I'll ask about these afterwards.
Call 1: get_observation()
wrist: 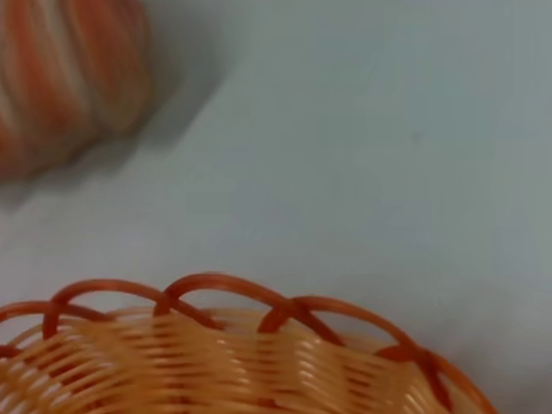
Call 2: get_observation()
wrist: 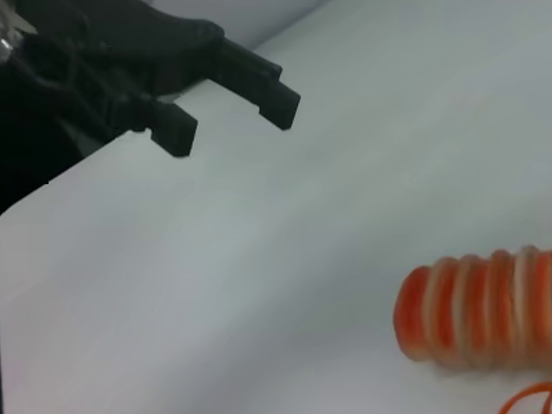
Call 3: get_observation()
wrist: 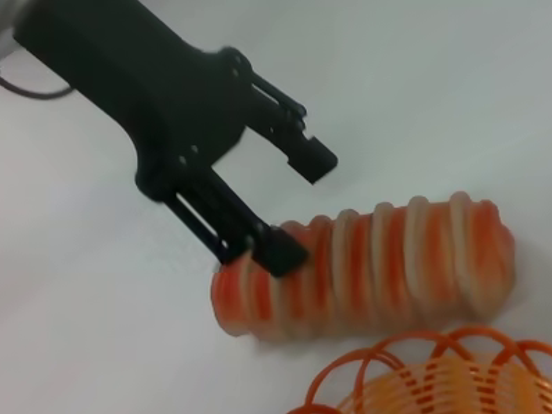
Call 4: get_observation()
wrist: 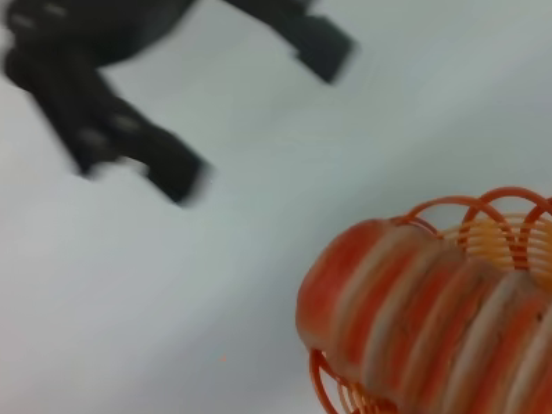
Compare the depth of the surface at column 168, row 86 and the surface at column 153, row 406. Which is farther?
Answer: The surface at column 168, row 86.
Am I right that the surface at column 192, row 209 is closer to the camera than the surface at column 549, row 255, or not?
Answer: Nope.
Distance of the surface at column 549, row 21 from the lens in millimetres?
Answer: 421 mm.
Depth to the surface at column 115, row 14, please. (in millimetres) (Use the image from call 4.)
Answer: 253 mm.
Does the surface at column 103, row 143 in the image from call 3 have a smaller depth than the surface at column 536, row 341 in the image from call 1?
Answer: Nope.
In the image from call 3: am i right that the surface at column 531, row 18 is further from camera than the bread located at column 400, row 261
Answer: Yep.
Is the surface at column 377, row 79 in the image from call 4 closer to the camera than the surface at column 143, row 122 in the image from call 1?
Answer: Nope.
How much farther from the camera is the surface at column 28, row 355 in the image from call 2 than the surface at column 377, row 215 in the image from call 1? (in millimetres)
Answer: 405 mm.
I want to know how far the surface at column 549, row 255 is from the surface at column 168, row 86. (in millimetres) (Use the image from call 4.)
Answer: 328 mm.
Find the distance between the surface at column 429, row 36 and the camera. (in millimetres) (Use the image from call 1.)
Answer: 245 mm.
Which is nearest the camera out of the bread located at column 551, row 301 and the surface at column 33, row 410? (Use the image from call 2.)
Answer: The bread located at column 551, row 301.
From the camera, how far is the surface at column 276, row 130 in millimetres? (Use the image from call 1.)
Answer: 253 mm.
